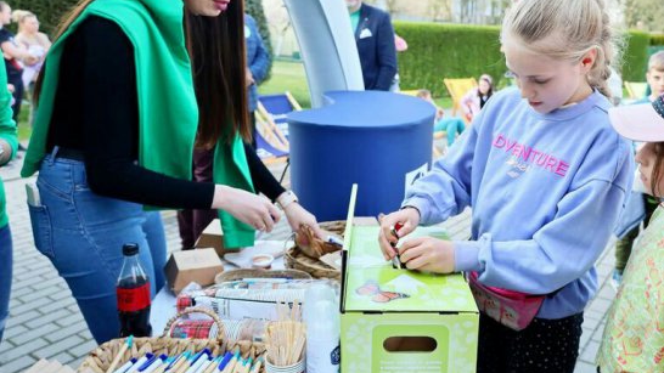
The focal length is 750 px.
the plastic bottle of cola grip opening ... 0.07 m.
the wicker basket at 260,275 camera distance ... 1.82 m.
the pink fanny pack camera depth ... 1.51 m.
